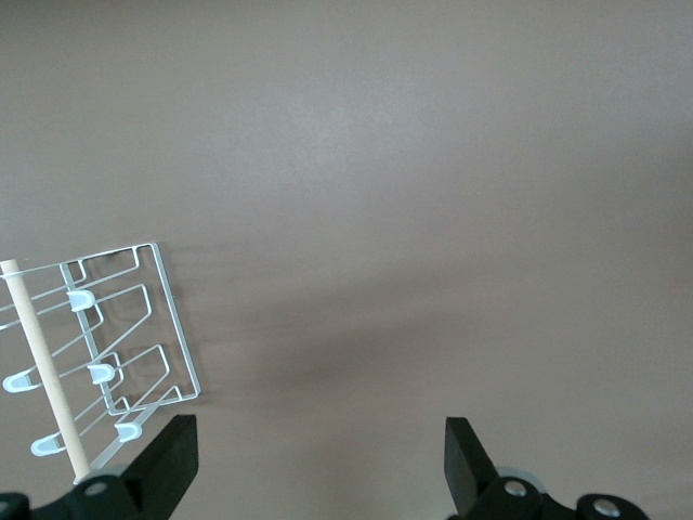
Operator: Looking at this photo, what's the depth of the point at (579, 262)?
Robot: about 57.2 cm
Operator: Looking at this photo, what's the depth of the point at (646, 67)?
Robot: about 52.9 cm
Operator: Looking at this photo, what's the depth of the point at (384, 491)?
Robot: about 62.9 cm
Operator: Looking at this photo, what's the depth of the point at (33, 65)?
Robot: about 52.8 cm
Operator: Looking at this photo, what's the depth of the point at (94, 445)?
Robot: about 60.8 cm
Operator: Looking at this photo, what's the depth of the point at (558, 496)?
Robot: about 63.2 cm
